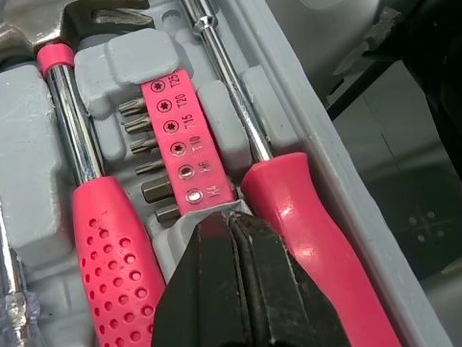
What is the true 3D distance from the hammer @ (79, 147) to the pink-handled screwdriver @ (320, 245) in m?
0.074
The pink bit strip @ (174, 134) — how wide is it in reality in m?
0.015
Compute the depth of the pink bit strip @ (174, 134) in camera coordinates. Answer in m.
0.113
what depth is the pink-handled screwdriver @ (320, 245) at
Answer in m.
0.095
